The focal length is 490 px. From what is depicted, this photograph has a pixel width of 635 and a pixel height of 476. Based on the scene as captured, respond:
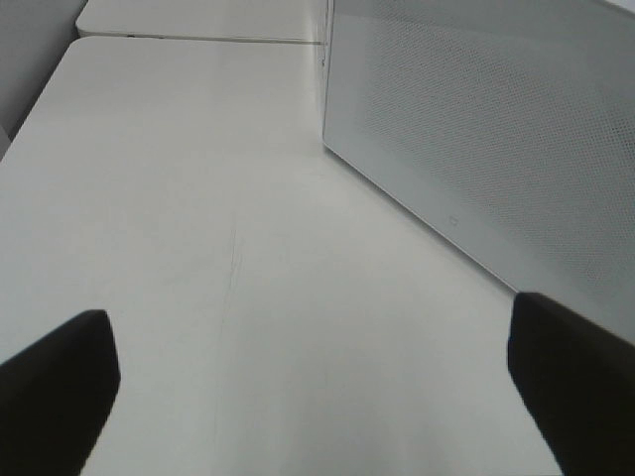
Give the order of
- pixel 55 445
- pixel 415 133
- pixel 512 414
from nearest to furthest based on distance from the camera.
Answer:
pixel 55 445
pixel 512 414
pixel 415 133

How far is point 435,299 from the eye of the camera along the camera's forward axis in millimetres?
419

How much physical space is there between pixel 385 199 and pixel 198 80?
0.300 metres

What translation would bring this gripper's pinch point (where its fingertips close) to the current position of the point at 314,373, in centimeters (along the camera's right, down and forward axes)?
(-0.1, 8.7, 25.1)

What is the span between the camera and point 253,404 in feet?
1.164

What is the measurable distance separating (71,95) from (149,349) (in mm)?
371

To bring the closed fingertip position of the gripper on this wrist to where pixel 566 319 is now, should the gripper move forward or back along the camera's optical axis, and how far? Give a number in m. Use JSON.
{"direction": "back", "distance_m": 0.018}

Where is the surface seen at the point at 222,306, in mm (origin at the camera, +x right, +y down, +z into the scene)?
(-77, 75, 407)

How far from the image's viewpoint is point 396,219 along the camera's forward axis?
481mm

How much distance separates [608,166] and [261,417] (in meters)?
0.285

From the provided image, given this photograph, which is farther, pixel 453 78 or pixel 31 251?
pixel 31 251

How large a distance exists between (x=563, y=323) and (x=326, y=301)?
0.320 metres

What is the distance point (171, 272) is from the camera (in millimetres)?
429

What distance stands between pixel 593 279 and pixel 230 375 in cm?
27.5

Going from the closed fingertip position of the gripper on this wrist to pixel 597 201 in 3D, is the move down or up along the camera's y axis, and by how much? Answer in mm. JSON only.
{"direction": "up", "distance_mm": 41}

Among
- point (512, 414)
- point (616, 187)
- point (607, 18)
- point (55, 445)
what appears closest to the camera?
point (55, 445)

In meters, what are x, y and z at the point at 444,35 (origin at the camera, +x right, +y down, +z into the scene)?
(0.094, -0.133, 0.360)

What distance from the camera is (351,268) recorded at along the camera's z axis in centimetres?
43.9

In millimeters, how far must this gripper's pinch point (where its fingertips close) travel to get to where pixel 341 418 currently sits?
256

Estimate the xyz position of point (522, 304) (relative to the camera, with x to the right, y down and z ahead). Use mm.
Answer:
(48, 21, 115)

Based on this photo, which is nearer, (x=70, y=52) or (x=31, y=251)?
(x=31, y=251)

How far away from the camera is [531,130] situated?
0.342m

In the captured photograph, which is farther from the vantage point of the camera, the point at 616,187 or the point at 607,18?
the point at 616,187

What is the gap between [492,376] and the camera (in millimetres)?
376

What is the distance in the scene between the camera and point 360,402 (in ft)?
1.175

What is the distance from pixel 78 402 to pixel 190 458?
25.9 cm

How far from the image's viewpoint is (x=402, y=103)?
42.4cm
